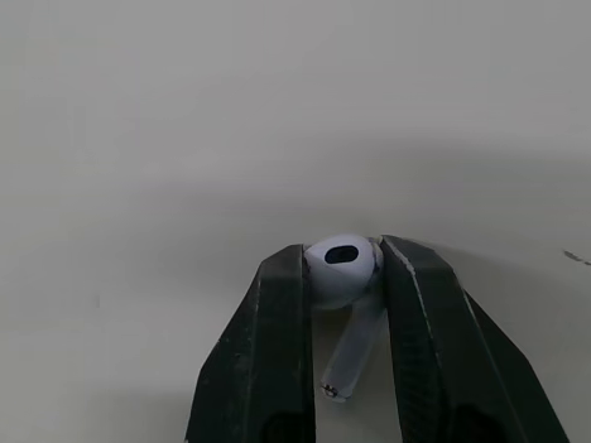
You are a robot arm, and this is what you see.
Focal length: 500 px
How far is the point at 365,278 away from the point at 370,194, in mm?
21mm.
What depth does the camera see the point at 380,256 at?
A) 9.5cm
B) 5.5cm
A)
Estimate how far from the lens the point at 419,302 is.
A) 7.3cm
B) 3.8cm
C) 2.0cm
A)
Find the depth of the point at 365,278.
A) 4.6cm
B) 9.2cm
B)
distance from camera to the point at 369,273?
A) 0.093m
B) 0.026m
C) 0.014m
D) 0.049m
A)
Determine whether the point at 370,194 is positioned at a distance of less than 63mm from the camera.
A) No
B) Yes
A)
